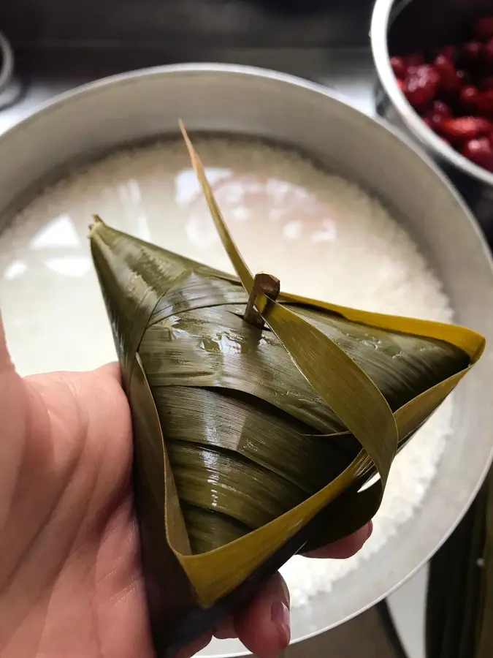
(1) will need to grip the red date near <421, 86>, how wide is it
Tell me briefly.
Solution: 2.3cm, roughly.
(2) Tell me how far into the scene the red date near <421, 86> sits, measured from the camera. Tell me briefly.
Solution: Looks like 45.2cm.
